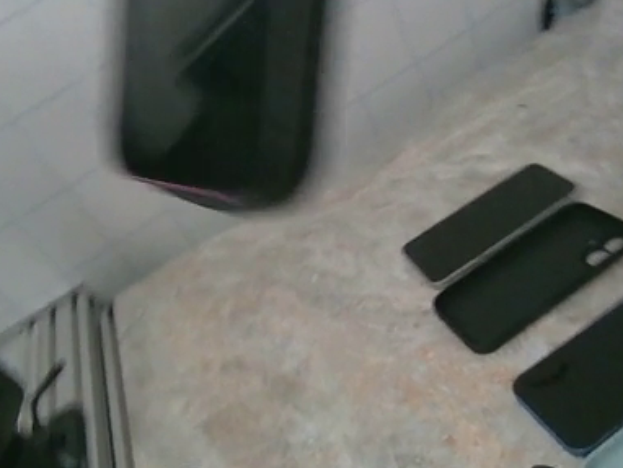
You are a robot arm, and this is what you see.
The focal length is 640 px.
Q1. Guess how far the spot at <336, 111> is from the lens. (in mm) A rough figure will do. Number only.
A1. 800

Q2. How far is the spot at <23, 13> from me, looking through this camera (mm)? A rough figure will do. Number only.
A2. 652

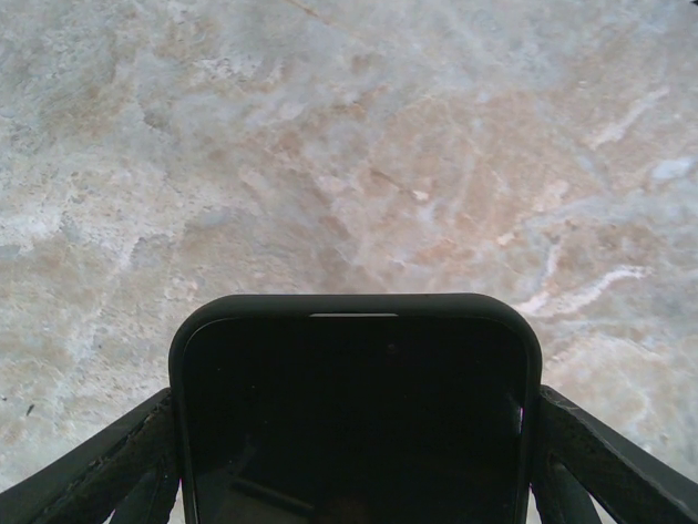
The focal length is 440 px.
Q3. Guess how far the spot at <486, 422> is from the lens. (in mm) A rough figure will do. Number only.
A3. 89

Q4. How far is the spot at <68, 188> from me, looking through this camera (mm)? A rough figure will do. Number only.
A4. 200

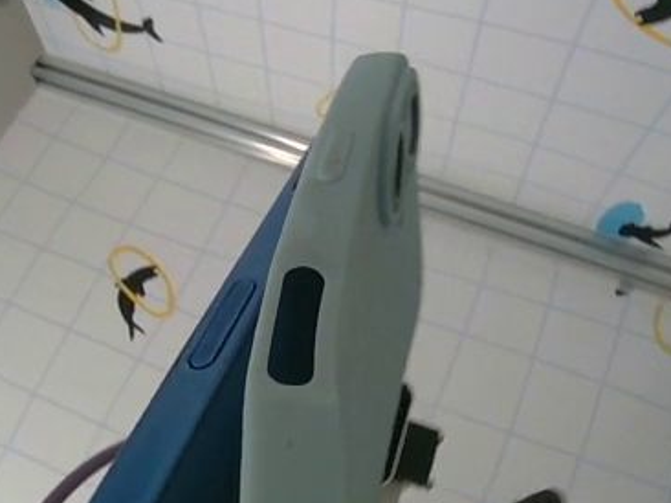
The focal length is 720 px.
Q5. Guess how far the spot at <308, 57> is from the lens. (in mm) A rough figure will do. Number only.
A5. 800

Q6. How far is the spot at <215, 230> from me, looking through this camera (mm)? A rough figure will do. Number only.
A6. 896

